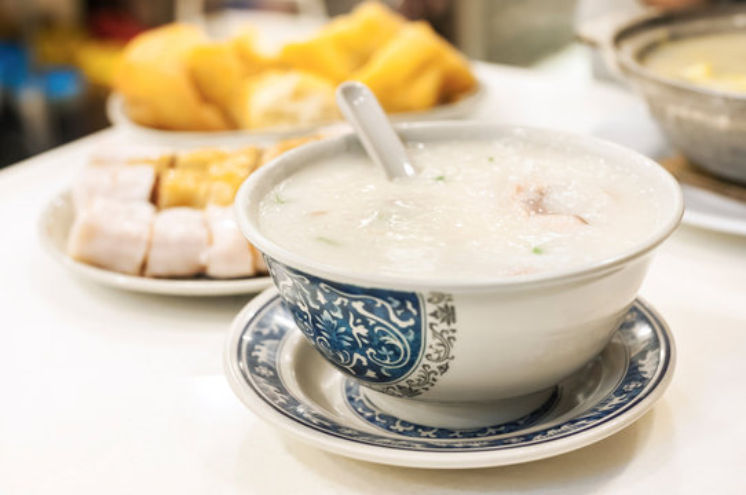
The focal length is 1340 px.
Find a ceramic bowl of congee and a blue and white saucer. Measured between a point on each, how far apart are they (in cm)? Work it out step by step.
Ceramic bowl of congee: pixel (459, 261), depth: about 46.4 cm
Blue and white saucer: pixel (399, 442), depth: about 45.9 cm
Offset in the image plane: about 6.5 cm
Depth offset = 46.4 - 45.9 = 0.5 cm
Total distance = sqrt(offset in the image plane^2 + depth offset^2) = sqrt(6.5^2 + 0.5^2) = 6.5 cm
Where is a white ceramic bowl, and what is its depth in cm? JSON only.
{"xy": [459, 319], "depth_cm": 44.5}
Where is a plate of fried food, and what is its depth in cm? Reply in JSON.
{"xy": [161, 223], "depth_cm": 61.4}
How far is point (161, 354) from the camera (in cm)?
56.4
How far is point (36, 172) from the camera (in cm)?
79.5
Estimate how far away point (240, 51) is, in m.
0.853
